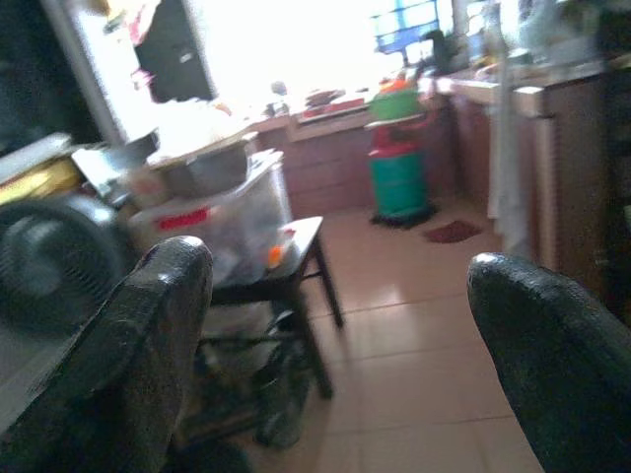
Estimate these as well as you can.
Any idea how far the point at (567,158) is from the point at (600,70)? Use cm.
21 cm
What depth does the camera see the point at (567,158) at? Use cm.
101 cm
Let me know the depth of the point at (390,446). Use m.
0.96 m
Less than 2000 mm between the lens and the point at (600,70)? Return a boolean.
true
